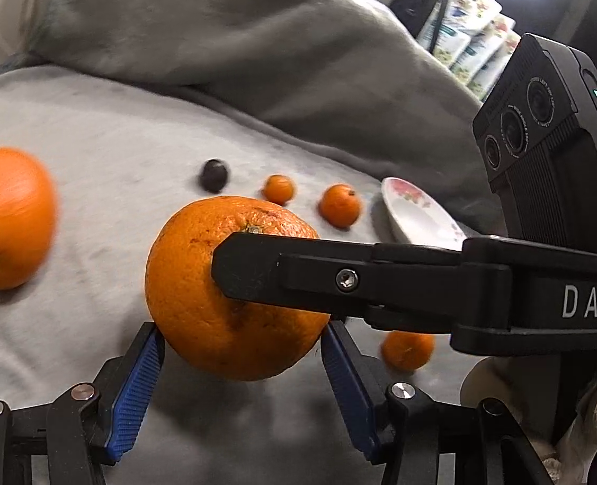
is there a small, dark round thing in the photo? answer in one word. yes
How distant is the large orange at (196, 293) from the spot at (196, 7) (meters)? Number only. 0.306
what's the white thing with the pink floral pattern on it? it's a shallow dish or bowl.
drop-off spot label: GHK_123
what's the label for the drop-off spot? the drop-off spot label is GHK_123.
Am I right that the spot at pixel (127, 383) is closer to the camera than the large orange at (196, 293), or not? Write 1 for yes and 0 for no. 1
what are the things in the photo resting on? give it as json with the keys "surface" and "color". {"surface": "cloth", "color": "grey"}
Of the flowered dish at (419, 214) and the spot at (196, 7), which sits deeper in the scene? flowered dish
